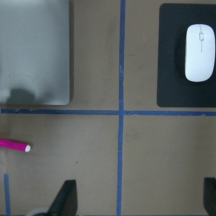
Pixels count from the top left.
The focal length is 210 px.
How far sideways must you move the gripper to be aligned with the silver notebook located at <23, 50> (millimeters)?
left by 210

In which lateral direction, left or right, does the white mouse located at <199, 52> sit relative to the gripper?
right

Tell me the distance between the camera and the silver notebook located at <23, 50>. Use millimeters. Just the number.
413

Along the tool's pointing axis, how far past the tip is the white mouse located at <199, 52> (millimeters)? Just the number.
260

